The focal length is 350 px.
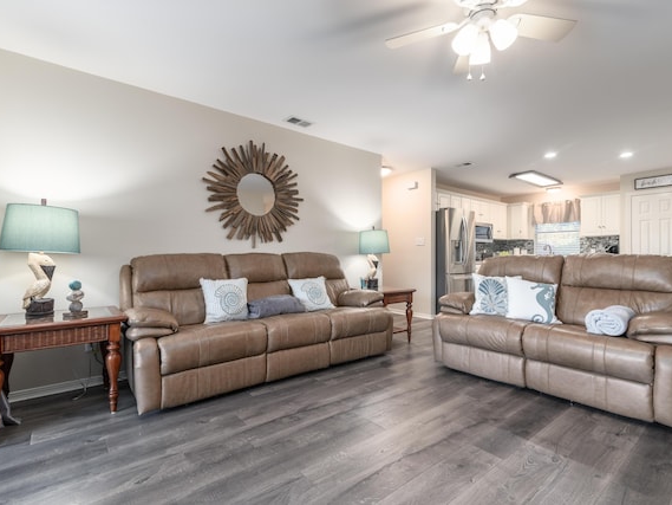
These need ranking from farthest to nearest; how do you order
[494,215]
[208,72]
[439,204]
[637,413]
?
1. [494,215]
2. [439,204]
3. [208,72]
4. [637,413]

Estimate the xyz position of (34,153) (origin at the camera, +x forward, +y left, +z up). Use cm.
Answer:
(269, 223, 74)

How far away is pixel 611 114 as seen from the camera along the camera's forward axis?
340 cm

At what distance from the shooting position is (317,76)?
9.19 feet

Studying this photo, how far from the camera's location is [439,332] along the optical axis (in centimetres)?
316

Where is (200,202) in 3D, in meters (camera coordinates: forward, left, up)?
(3.47, 1.32, 0.48)

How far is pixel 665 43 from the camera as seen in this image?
2247 mm

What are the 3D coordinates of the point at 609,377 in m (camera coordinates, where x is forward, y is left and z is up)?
(2.22, -1.76, -0.80)

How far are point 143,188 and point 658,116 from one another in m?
4.99

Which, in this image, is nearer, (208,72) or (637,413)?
(637,413)

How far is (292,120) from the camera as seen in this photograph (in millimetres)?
3734

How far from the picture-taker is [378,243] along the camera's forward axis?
4439mm

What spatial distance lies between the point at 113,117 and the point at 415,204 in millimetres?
4208

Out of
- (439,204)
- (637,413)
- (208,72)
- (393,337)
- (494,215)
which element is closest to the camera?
(637,413)

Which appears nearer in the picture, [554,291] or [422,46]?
[422,46]

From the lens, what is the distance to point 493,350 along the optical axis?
2.77 meters

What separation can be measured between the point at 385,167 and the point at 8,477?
508cm

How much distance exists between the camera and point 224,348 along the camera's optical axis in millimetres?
2557

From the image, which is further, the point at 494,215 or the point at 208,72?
the point at 494,215

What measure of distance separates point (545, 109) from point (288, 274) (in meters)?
3.00

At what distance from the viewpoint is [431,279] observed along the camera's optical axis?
554 cm

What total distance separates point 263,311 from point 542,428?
2.16m

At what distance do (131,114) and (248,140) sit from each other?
1065 mm
